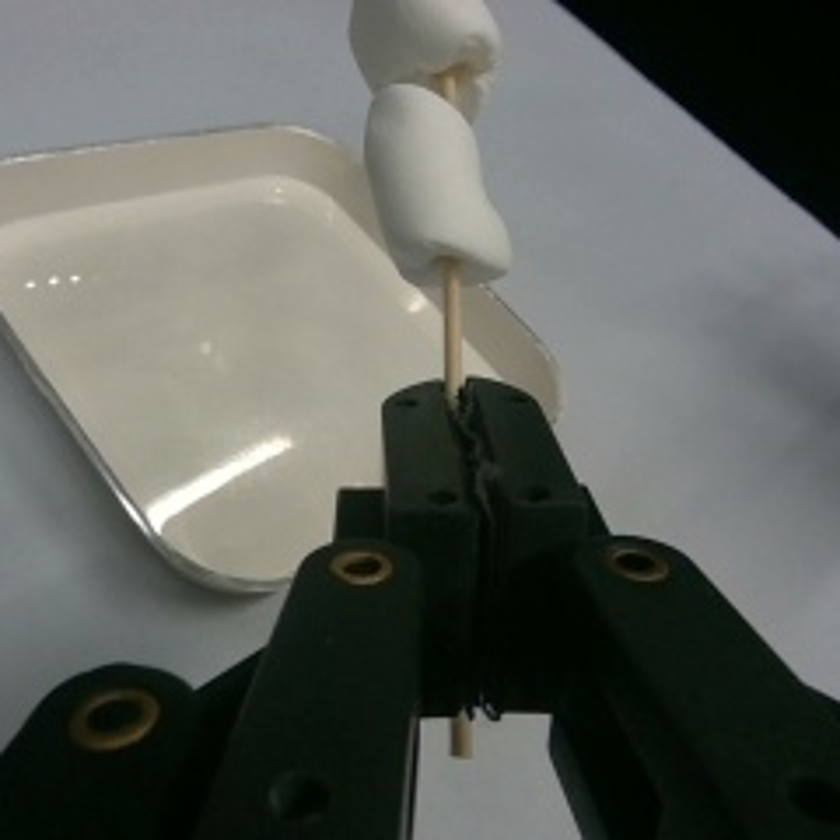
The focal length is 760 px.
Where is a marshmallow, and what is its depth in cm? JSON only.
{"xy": [439, 218], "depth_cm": 11.4}
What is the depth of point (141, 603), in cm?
17.4
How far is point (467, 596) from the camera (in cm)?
8.0
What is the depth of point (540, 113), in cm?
41.4
